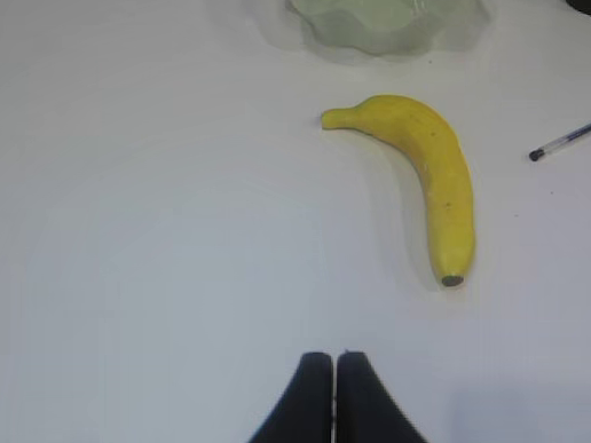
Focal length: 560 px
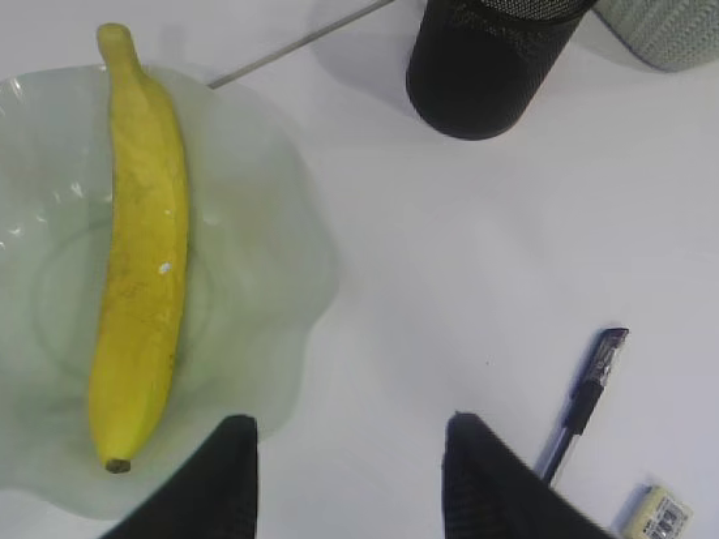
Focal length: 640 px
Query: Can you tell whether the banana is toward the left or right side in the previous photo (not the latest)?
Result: Right
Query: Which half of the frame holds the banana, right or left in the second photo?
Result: Left
